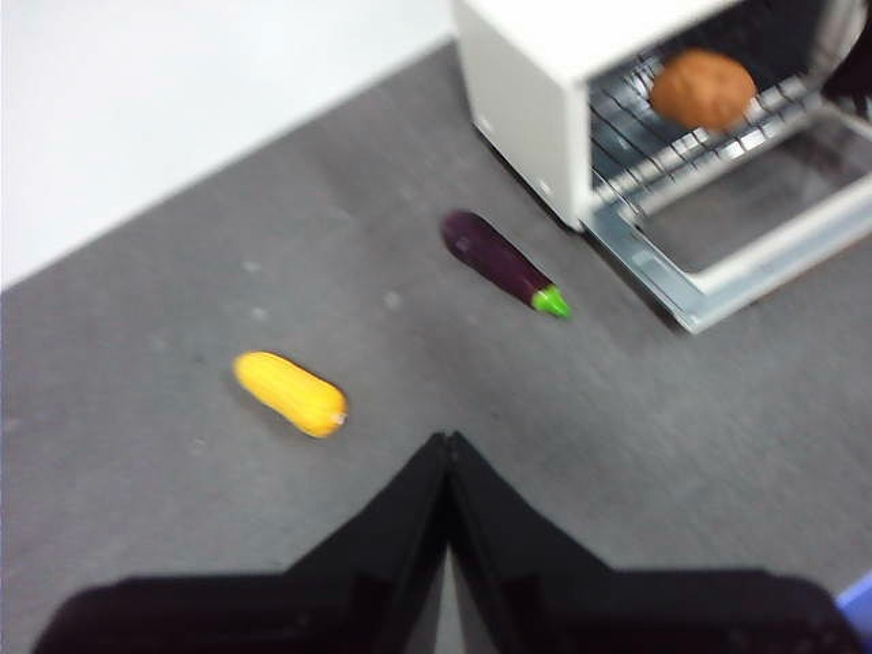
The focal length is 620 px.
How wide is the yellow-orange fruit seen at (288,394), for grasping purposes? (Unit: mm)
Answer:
Around 45 mm, I'd say.
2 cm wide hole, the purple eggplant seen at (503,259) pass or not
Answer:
No.
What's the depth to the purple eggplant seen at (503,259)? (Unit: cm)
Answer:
Somewhere near 58.4 cm.
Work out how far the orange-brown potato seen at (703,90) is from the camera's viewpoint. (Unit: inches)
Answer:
It's about 20.7 in away.
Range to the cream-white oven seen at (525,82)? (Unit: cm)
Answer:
It's 50.7 cm away.
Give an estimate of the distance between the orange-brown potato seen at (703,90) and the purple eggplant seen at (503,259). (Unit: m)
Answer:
Close to 0.221 m.
